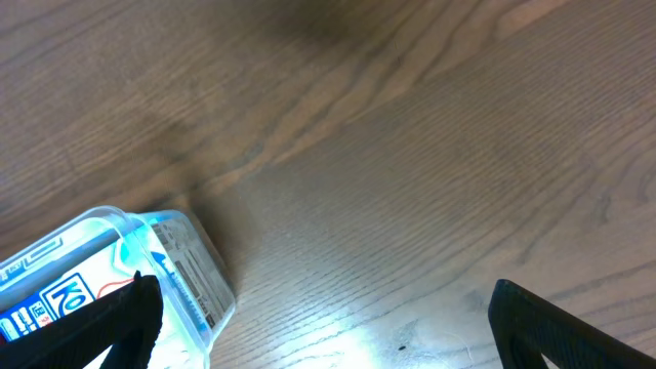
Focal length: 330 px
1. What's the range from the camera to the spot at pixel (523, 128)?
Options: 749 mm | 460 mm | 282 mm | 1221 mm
282 mm
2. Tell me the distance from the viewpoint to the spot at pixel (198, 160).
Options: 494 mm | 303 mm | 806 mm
303 mm
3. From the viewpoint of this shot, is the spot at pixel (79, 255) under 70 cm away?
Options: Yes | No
Yes
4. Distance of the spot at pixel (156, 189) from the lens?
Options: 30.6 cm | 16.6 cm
30.6 cm
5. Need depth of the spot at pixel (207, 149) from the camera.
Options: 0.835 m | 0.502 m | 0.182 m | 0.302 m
0.302 m
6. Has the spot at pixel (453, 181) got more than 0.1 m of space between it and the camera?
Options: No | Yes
Yes
